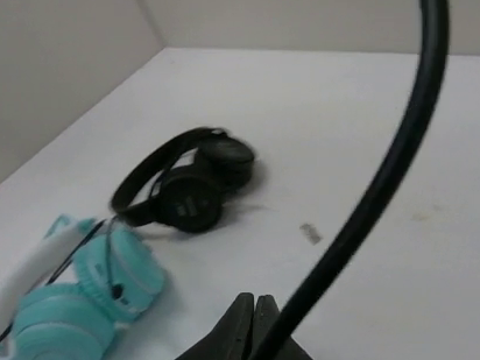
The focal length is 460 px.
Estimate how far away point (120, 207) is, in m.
0.528
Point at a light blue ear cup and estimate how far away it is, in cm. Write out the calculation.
Location: (62, 334)
Endpoints: (13, 327), (114, 334)
Apparent span = √((114 − 13)² + (334 − 327)²) = 101 px
Real span ≈ 7.9 cm
Depth = focal length × real span / apparent span = 460 × 7.9 / 101 = 36.0 cm
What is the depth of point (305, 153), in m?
0.513
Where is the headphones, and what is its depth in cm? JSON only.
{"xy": [186, 197], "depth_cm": 45.2}
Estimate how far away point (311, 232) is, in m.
0.431
